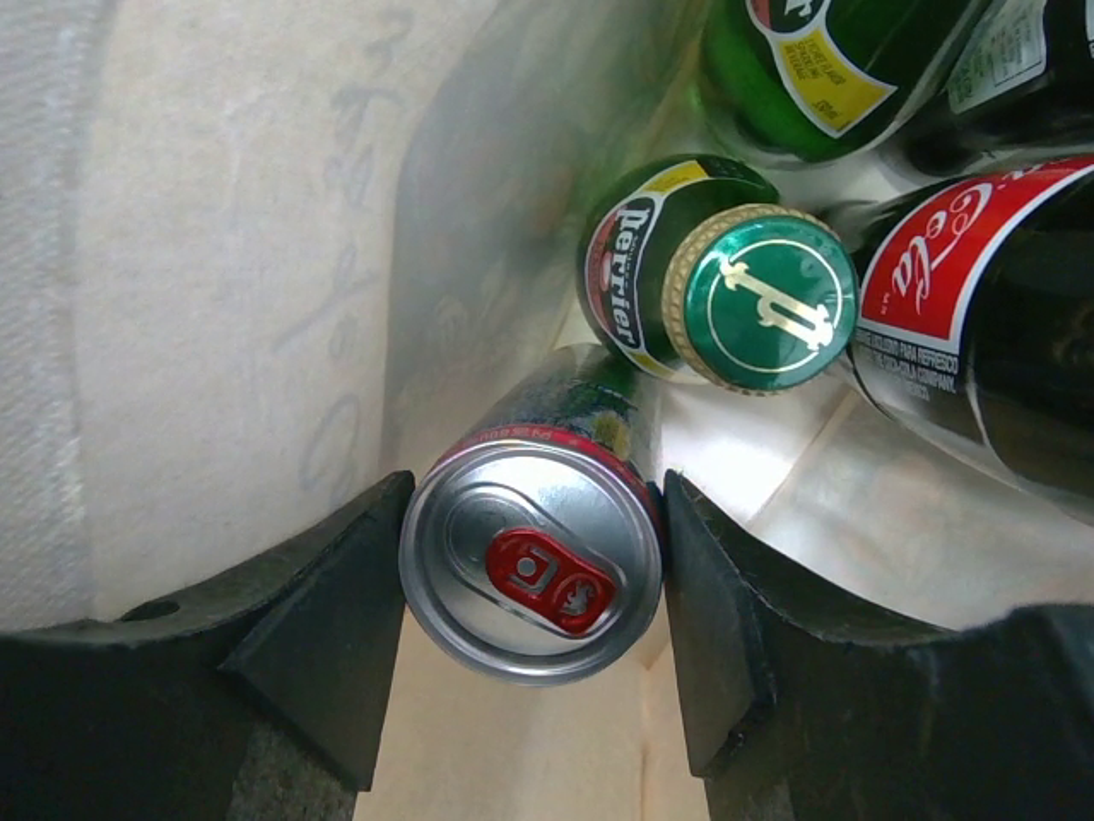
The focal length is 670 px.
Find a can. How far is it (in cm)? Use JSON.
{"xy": [530, 548], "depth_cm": 12.7}
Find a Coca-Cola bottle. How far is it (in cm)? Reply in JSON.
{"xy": [970, 349], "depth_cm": 10.9}
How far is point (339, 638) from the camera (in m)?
0.096
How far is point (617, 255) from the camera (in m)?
0.155
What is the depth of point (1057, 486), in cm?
10.1
